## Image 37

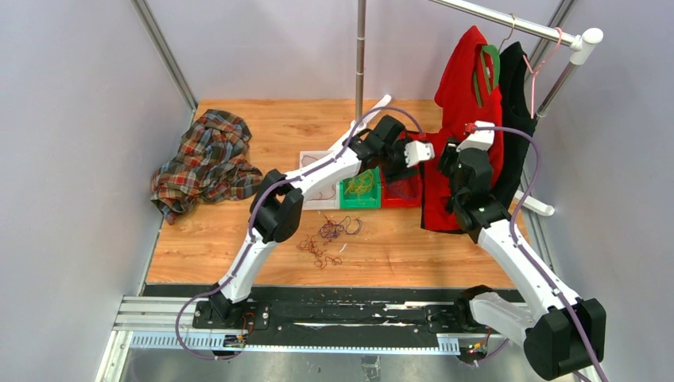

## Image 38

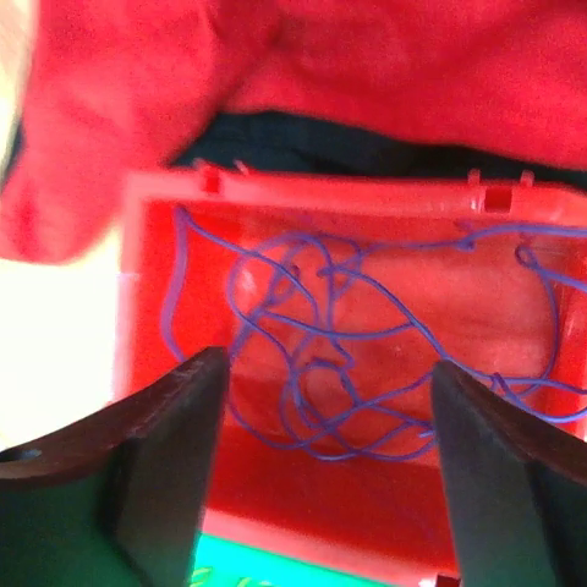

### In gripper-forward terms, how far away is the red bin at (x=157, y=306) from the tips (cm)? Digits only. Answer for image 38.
3.6

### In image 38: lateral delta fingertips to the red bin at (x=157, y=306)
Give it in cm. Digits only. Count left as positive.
6.2

